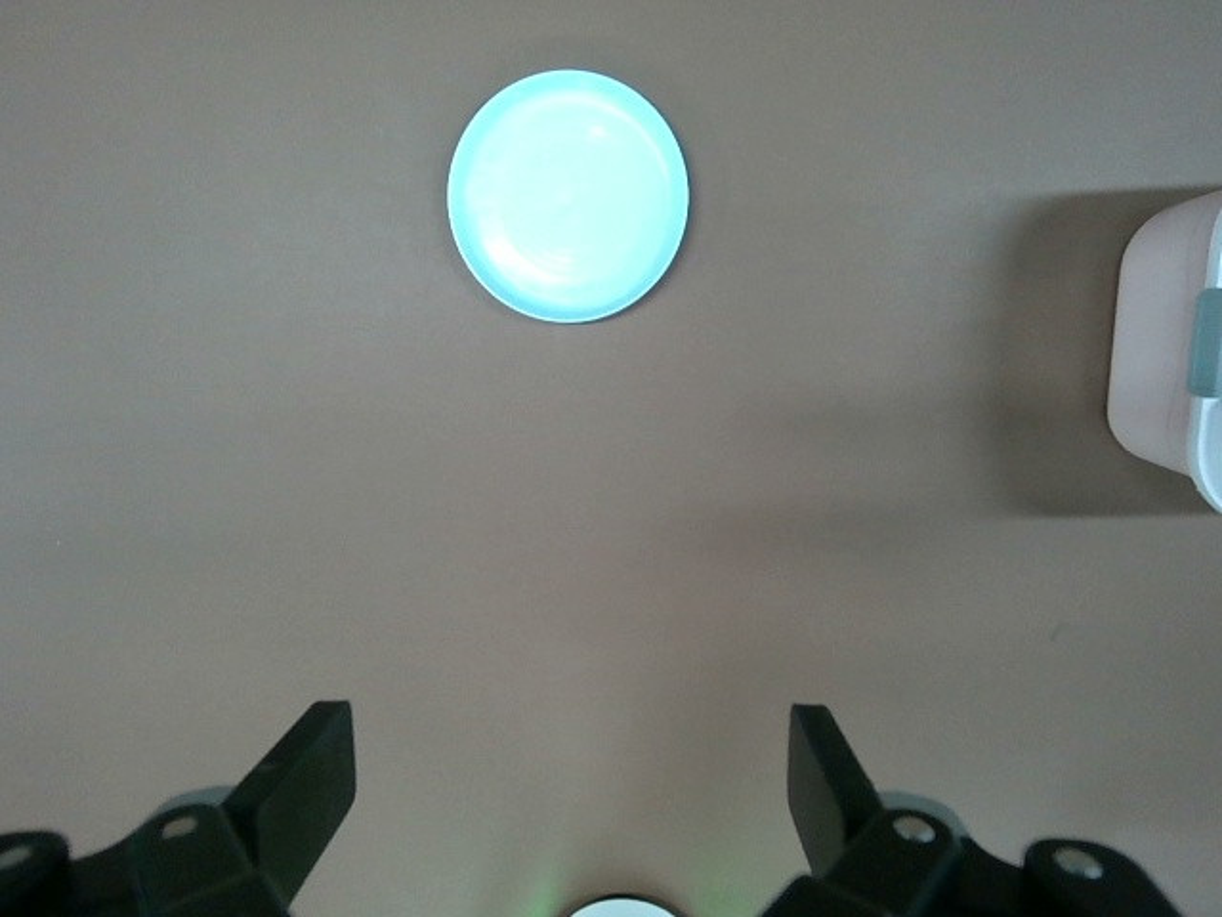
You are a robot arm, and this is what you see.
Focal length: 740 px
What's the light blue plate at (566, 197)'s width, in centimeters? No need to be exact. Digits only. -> 19
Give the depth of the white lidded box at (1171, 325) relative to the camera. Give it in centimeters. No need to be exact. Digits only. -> 49
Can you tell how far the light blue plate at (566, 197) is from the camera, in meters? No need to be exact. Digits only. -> 0.57
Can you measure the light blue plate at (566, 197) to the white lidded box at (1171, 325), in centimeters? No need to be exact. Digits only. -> 43
